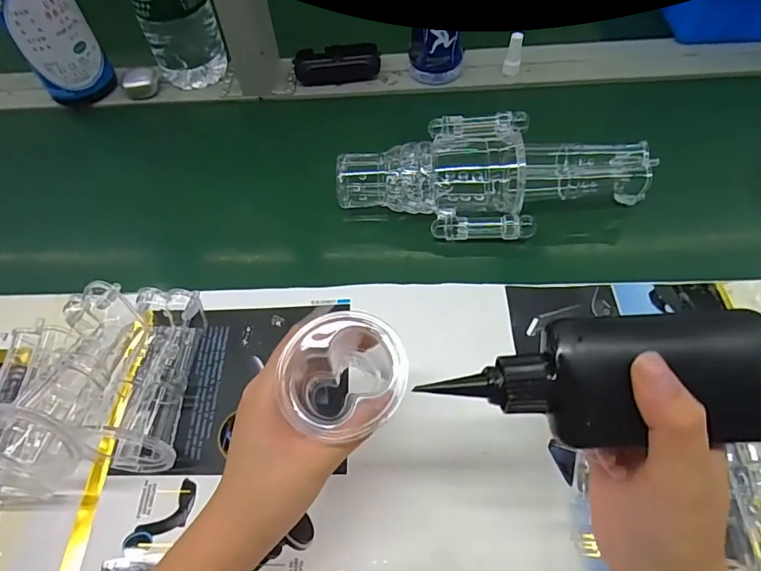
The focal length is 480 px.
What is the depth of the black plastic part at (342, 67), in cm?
62.5
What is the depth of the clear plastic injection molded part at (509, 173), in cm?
47.1
